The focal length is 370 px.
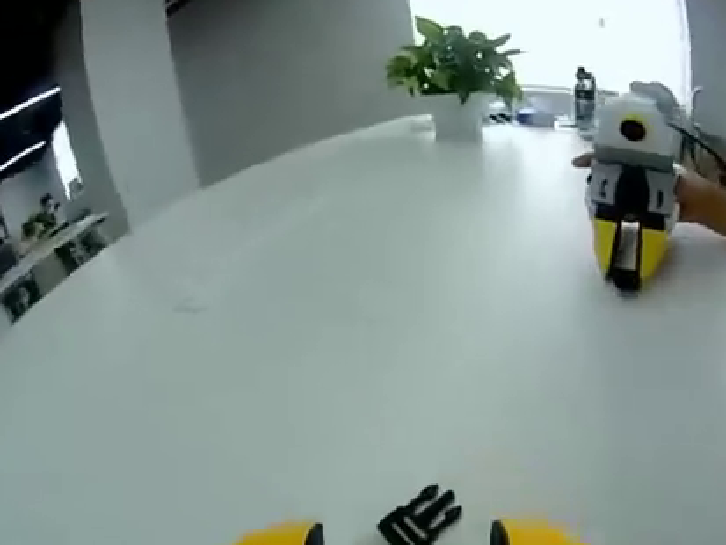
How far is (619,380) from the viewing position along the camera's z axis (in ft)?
0.522

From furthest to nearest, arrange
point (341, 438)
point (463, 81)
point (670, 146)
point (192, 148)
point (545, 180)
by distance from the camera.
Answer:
point (192, 148), point (463, 81), point (545, 180), point (670, 146), point (341, 438)

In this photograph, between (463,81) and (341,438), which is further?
(463,81)

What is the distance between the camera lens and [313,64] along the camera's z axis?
2453mm

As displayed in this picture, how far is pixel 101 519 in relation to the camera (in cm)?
13.5

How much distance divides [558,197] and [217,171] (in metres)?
3.005

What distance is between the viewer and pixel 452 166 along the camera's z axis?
24.41 inches

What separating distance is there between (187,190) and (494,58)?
2322mm

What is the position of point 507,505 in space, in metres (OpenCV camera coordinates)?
(0.057, 0.090, 0.117)

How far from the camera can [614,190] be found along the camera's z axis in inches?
10.22

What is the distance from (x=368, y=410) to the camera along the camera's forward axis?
178 millimetres

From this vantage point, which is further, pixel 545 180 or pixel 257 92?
pixel 257 92

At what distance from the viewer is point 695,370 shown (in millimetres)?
149

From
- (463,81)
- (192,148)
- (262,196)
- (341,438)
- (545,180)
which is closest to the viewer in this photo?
(341,438)

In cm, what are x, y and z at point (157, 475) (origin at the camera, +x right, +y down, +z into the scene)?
(-11.8, 10.3, 16.0)

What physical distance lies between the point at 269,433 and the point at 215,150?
3145 mm

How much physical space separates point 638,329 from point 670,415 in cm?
7.4

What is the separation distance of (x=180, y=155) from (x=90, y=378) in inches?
103.03

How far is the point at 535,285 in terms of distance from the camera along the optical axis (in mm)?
252

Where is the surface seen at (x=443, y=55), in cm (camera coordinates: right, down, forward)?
(19.4, -59.8, 86.3)

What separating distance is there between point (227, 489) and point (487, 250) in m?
0.269

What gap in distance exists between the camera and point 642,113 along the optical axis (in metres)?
0.235

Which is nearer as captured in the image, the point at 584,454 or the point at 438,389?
the point at 584,454
